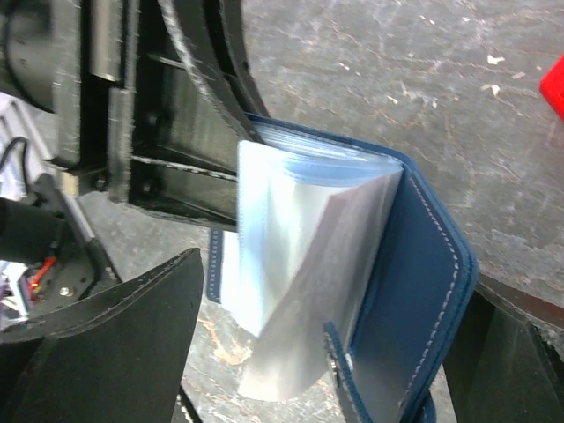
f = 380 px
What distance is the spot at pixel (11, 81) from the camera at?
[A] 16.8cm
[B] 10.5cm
A
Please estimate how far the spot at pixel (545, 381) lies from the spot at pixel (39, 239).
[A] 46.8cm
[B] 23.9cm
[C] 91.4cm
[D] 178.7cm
A
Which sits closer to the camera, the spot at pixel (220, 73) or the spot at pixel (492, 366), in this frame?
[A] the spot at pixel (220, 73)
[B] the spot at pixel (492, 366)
B
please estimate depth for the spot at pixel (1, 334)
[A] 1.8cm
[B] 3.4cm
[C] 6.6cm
C
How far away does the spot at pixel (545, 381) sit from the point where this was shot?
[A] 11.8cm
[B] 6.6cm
B
